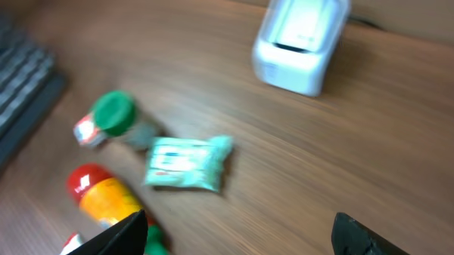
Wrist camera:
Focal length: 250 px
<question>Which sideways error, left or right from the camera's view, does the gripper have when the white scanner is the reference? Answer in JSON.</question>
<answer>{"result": "left"}</answer>
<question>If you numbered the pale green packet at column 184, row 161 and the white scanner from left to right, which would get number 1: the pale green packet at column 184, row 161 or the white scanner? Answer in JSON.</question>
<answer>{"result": "the pale green packet"}</answer>
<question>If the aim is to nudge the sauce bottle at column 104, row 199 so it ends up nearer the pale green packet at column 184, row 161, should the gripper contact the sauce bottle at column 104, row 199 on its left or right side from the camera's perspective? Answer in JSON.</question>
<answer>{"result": "left"}</answer>
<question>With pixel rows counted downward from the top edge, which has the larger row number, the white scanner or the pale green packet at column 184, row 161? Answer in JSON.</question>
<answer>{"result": "the pale green packet"}</answer>
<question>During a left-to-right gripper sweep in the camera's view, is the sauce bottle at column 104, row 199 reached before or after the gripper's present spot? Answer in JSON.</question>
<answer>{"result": "before"}</answer>
